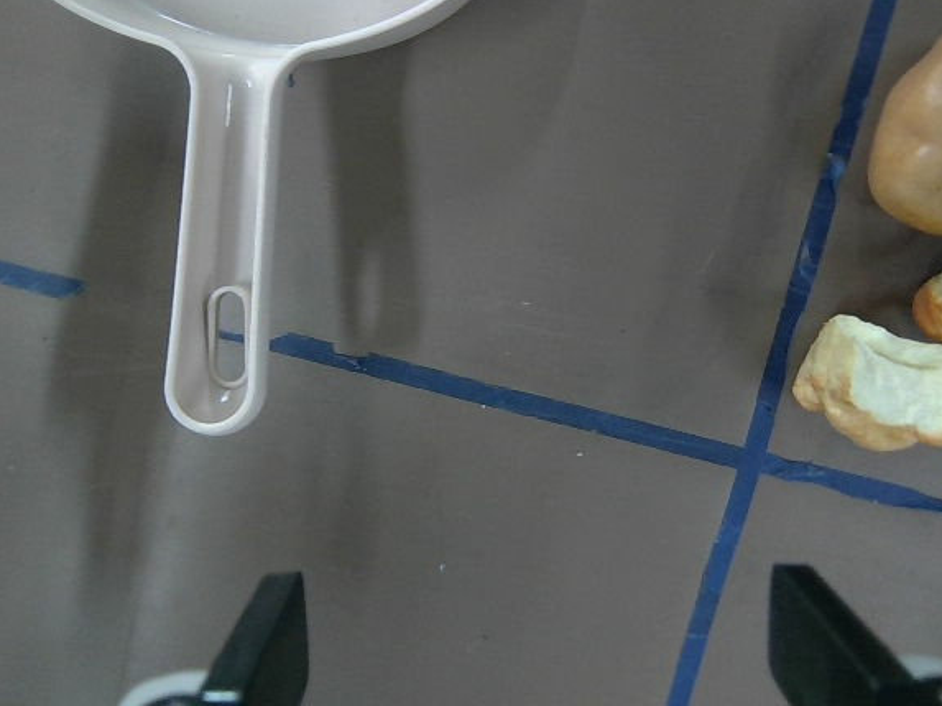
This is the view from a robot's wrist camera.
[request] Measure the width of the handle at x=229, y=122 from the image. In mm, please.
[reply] Roughly 28 millimetres.
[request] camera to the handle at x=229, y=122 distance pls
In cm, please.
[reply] Approximately 24.7 centimetres.
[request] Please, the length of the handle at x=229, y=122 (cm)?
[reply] Estimated 12.3 centimetres.
